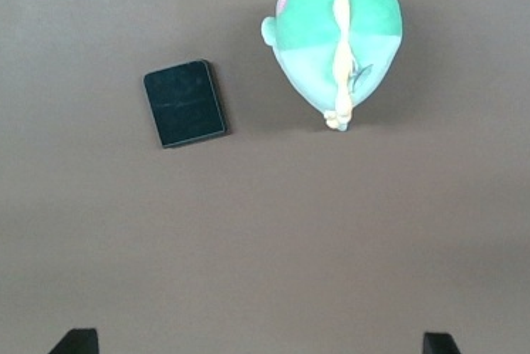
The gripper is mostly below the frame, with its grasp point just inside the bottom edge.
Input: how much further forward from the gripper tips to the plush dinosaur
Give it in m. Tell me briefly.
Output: Still 0.264 metres.
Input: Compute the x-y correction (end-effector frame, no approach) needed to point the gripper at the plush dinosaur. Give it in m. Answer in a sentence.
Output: You'd go 0.038 metres to the right and 0.114 metres up.
